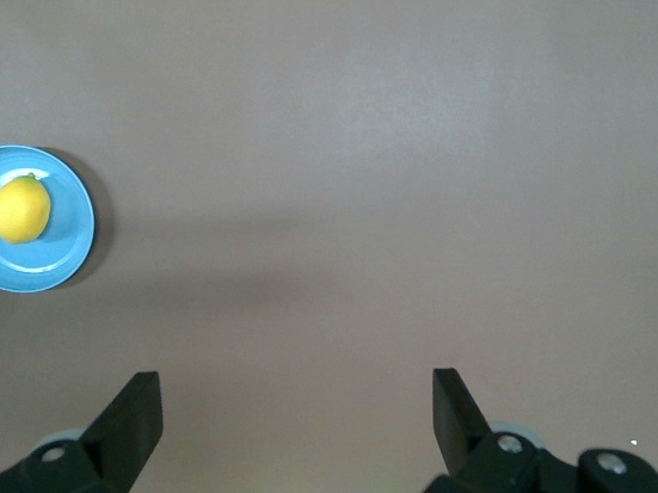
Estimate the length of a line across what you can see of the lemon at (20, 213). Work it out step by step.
Real size ≈ 7.7 cm
Endpoints: (6, 184), (33, 238)
Size in the image = √((33 − 6)² + (238 − 184)²) = 60 px
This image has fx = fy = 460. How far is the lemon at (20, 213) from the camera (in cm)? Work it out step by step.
Distance = focal length × real size ÷ size in the image = 460 × 7.7 ÷ 60 = 59.0 cm
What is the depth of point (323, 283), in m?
0.64
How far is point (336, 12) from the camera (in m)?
0.60
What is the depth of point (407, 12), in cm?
59.8
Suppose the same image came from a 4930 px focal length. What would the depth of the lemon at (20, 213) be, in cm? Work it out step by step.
Distance = focal length × real size ÷ size in the image = 4930 × 7.7 ÷ 60 = 632.7 cm
